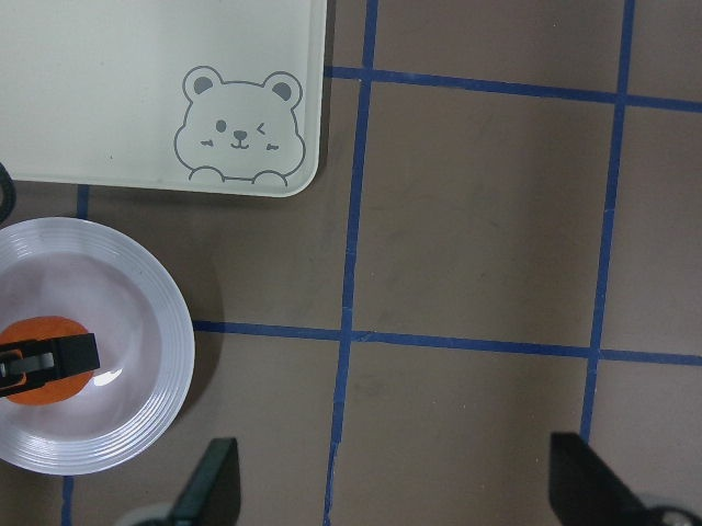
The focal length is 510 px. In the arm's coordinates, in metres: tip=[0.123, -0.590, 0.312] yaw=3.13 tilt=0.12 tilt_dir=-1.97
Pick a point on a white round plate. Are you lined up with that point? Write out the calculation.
White round plate: pixel (74, 269)
Where the gripper would land: (352, 324)
Error right in the picture ≈ -0.241 m
Error up in the picture ≈ 0.059 m
Picture right, in the arm's axes = (cos(yaw), sin(yaw)) = (cos(3.13), sin(3.13)) = (-1.000, 0.012)
Picture up, in the arm's axes = (-sin(yaw), cos(yaw)) = (-0.012, -1.000)
Move = error right × picture right + error up × picture up = -0.241 × (-1.000, 0.012) + 0.059 × (-0.012, -1.000) = (0.240, -0.062) m
Target = tip + move = (0.123, -0.590) + (0.240, -0.062) = (0.363, -0.652) m
Distance to move = √(0.240² + (-0.062)²) = 0.248 m
Lined up (within 0.02 m)? 0.248 ≥ 0.02, so no
